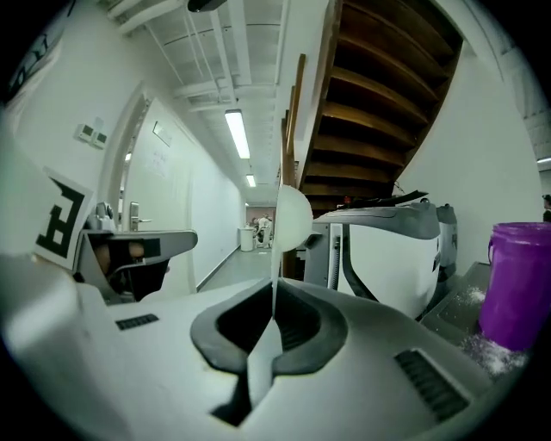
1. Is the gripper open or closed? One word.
Closed
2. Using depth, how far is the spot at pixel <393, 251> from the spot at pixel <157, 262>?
roughly 54.7 cm
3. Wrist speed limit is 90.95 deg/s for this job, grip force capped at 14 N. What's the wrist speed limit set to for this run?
The wrist speed limit is 90.95 deg/s.
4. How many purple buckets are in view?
Just one
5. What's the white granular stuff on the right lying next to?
The white granules are on the dark surface next to the purple bucket.
